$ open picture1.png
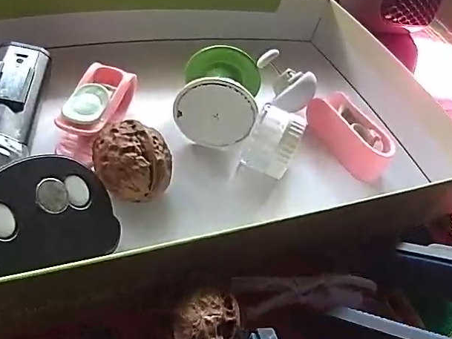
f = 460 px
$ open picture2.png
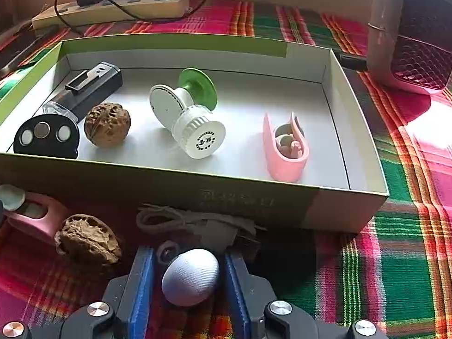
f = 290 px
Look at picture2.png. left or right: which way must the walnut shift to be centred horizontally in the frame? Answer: Right
